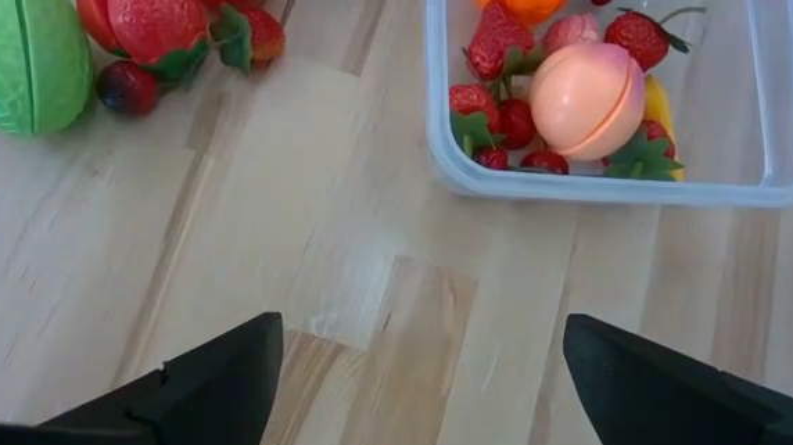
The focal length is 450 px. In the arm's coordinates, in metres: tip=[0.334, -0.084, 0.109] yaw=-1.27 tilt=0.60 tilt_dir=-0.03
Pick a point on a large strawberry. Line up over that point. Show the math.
Large strawberry: at (160, 25)
Going straight down, the gripper lands at: (360, 341)
Offset right in the picture ≈ -0.089 m
Offset up in the picture ≈ 0.125 m
Picture right, in the arm's axes = (cos(yaw), sin(yaw)) = (cos(-1.27), sin(-1.27)) = (0.296, -0.955)
Picture up, in the arm's axes = (-sin(yaw), cos(yaw)) = (0.955, 0.296)
Move = offset right · picture right + offset up · picture up = -0.089 · (0.296, -0.955) + 0.125 · (0.955, 0.296) = (0.093, 0.122) m
Target = tip + move = (0.334, -0.084) + (0.093, 0.122) = (0.427, 0.038) m
Length of the move = √(0.093² + 0.122²) = 0.153 m
Already lined up (within 0.02 m)? 0.153 ≥ 0.02, so no
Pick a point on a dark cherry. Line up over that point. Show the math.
Dark cherry: at (125, 88)
Going straight down, the gripper lands at: (360, 341)
Offset right in the picture ≈ -0.105 m
Offset up in the picture ≈ 0.105 m
Picture right, in the arm's axes = (cos(yaw), sin(yaw)) = (cos(-1.27), sin(-1.27)) = (0.296, -0.955)
Picture up, in the arm's axes = (-sin(yaw), cos(yaw)) = (0.955, 0.296)
Move = offset right · picture right + offset up · picture up = -0.105 · (0.296, -0.955) + 0.105 · (0.955, 0.296) = (0.069, 0.131) m
Target = tip + move = (0.334, -0.084) + (0.069, 0.131) = (0.403, 0.047) m
Length of the move = √(0.069² + 0.131²) = 0.148 m
Already lined up (within 0.02 m)? 0.148 ≥ 0.02, so no
